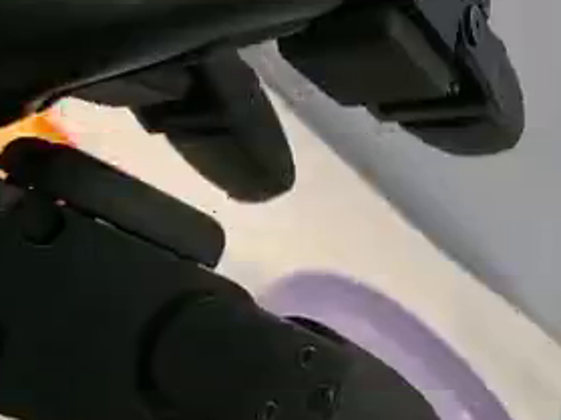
Tell me how far into the scene the point at (250,260) sits, measured from the camera. Measure in centimeters. A rough figure will do. Write numbers in words.
=> forty centimetres
the point at (415,332) or the point at (348,191) nearer to camera
=> the point at (415,332)
Please report the distance between the lens and the point at (435,220). Measure in centimeters. A rough figure will do. Write numbers in words.
=> sixty-three centimetres
How far away does the point at (519,232) sit from the point where this was shot, in centimeters? A rough figure will do. Write numbers in words.
=> sixty-two centimetres
What's the camera depth reading for the point at (417,163), in centimeters? A rough figure will do. Write numbers in words.
=> sixty-two centimetres
what's the real distance the point at (539,49) to the point at (435,220)
Measure in centimeters. A rough figure will do. Write numbers in words.
=> sixteen centimetres
